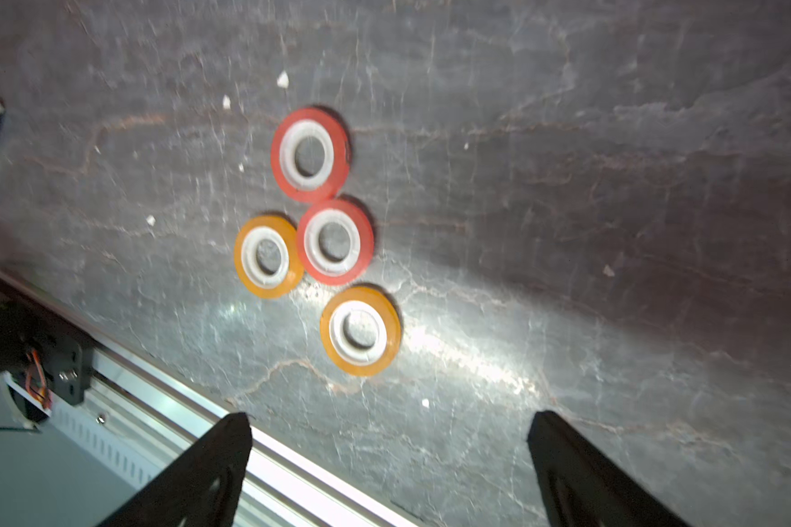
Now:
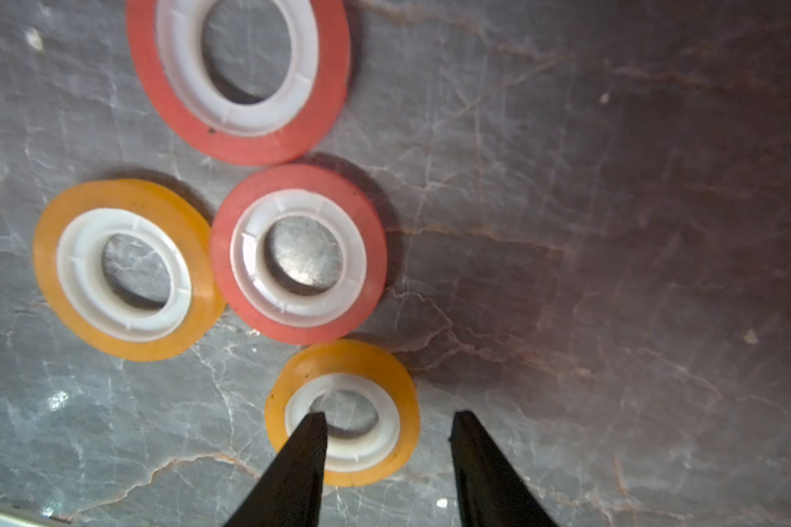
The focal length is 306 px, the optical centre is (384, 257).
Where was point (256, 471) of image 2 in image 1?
[318, 373]
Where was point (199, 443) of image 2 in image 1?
[291, 353]
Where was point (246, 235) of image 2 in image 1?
[310, 233]
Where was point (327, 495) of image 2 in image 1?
[356, 392]
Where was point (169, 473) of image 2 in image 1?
[277, 373]
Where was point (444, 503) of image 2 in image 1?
[426, 403]
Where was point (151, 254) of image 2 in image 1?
[275, 248]
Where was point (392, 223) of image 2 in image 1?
[374, 222]
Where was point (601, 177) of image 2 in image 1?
[475, 184]
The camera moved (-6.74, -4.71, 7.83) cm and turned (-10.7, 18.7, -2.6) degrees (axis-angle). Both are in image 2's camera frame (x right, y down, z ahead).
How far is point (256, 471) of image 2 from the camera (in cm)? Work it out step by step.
Match in image 1: (318, 373)
Lens distortion: small, but non-square pixels can throw off triangulation
Depth by eye ≈ 12.4 cm
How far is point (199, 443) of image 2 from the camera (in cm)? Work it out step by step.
Match in image 1: (291, 353)
Lens distortion: small, but non-square pixels can throw off triangulation
Depth by eye ≈ 12.0 cm
